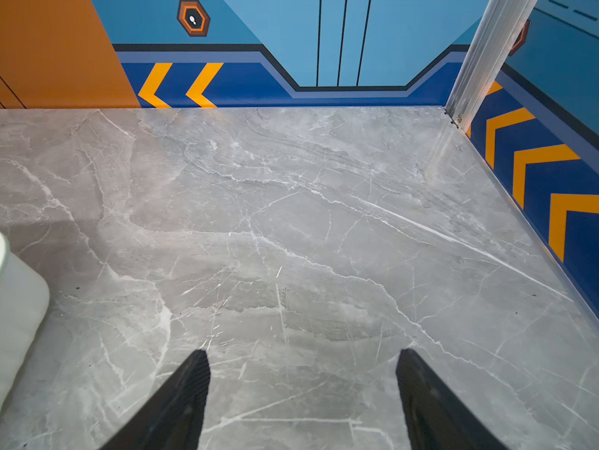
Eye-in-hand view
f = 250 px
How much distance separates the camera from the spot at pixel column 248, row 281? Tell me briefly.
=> 9.7 inches or so.
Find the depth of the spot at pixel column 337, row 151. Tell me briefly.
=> Close to 14.1 inches.
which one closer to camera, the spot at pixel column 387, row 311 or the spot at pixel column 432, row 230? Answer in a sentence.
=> The spot at pixel column 387, row 311 is nearer the lens.
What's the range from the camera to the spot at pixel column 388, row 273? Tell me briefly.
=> Depth: 9.8 inches.
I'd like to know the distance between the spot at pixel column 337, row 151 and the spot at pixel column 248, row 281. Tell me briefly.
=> Roughly 8.4 inches in a straight line.
